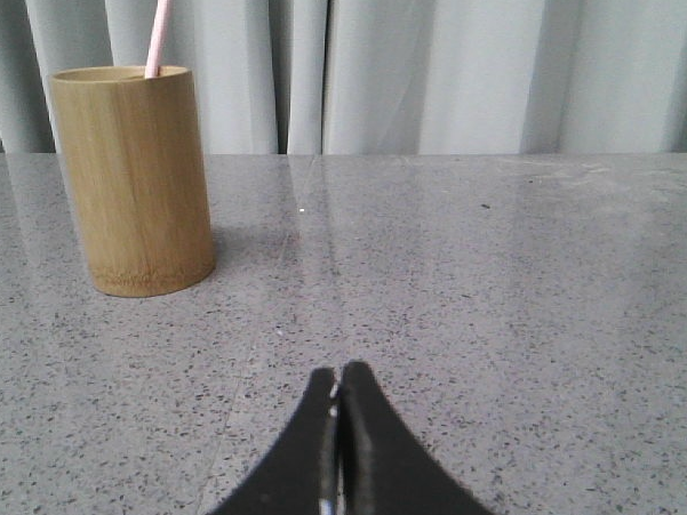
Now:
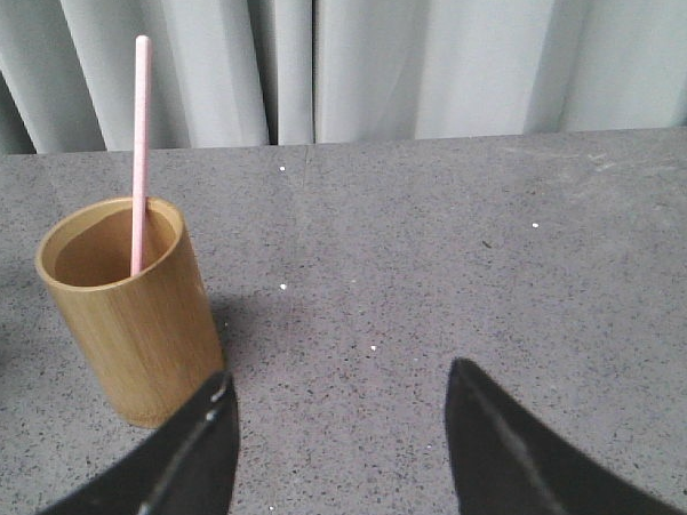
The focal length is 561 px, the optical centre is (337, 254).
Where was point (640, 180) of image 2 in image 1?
[635, 177]
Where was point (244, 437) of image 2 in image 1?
[227, 305]
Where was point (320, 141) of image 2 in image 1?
[327, 152]
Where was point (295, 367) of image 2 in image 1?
[287, 267]
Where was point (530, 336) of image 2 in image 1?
[531, 255]
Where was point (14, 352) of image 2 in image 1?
[0, 252]
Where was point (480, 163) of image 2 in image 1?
[479, 166]
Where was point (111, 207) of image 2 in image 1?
[124, 69]
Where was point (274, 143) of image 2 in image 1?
[283, 153]
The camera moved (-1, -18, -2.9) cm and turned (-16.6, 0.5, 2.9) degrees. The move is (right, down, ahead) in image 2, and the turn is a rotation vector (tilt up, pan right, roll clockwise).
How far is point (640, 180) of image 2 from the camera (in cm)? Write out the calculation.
Match in image 1: (635, 177)
Lens distortion: small
With the camera's turn undone = (635, 177) rotated by (16.6, -0.5, -2.9) degrees = (647, -17)
Parallax in y = -17 - 180 = -197 px
Pixels from centre = -17 - 254 = -271 px
Depth = (focal length × move down - pixels from centre × move ahead) / parallax = (561 × (-18) - (-271) × (-2.9)) / (-197) = (-10098 - 785.9) / (-197) = -10883.9 / (-197) = 55.2 cm
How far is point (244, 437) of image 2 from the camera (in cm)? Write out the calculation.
Match in image 1: (227, 305)
Lens distortion: small
With the camera's turn undone = (227, 305) rotated by (16.6, -0.5, -2.9) degrees = (219, 147)
Parallax in y = 147 - 437 = -290 px
Pixels from centre = 147 - 254 = -107 px
Depth = (focal length × move down - pixels from centre × move ahead) / parallax = (561 × (-18) - (-107) × (-2.9)) / (-290) = (-10098 - 310.3) / (-290) = -10408.3 / (-290) = 35.9 cm
